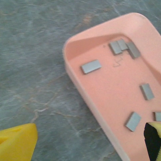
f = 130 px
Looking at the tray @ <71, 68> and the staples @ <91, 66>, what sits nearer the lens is the tray.
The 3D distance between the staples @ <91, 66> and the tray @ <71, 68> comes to 5 cm.
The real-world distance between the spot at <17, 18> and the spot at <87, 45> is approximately 10 cm.
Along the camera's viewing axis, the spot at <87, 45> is 17 cm out.
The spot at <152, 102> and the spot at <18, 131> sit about 18 cm from each other.
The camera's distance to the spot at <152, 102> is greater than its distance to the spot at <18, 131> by 10 cm.
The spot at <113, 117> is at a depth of 17 cm.
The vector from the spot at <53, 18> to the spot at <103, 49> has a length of 9 cm.
